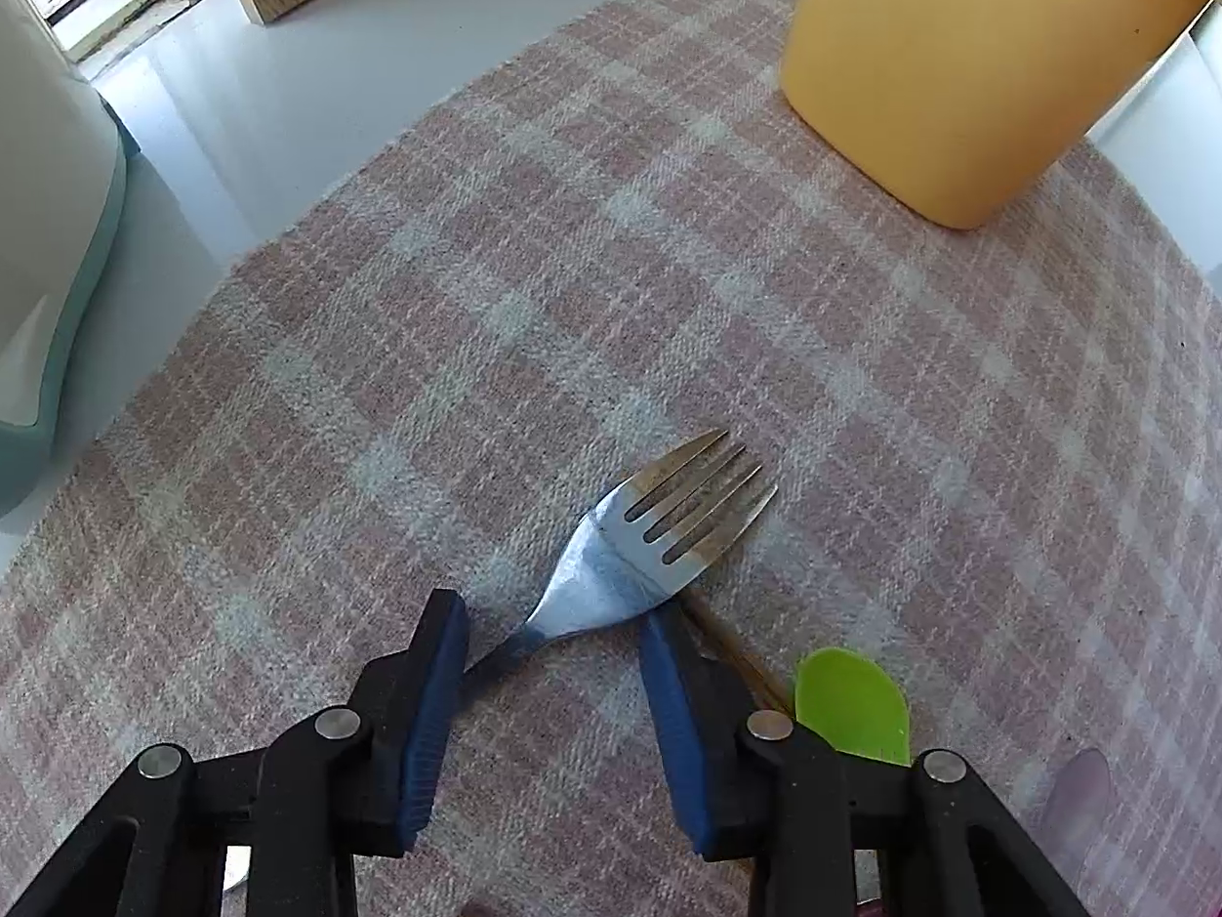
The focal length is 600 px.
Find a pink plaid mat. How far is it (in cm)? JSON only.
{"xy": [546, 231], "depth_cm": 15.1}
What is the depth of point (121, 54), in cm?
19.3
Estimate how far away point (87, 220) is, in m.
0.131
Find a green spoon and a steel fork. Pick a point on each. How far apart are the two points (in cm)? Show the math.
Green spoon: pixel (852, 705), depth ≈ 10.4 cm
Steel fork: pixel (643, 544), depth ≈ 12.0 cm
Gap across the image ≈ 5.4 cm
Depth gap = 12.0 − 10.4 = 1.6 cm
Straight-line distance = √(gap across the image² + depth gap²) = √(5.4² + 1.6²) = 5.6 cm
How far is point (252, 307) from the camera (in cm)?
14.3
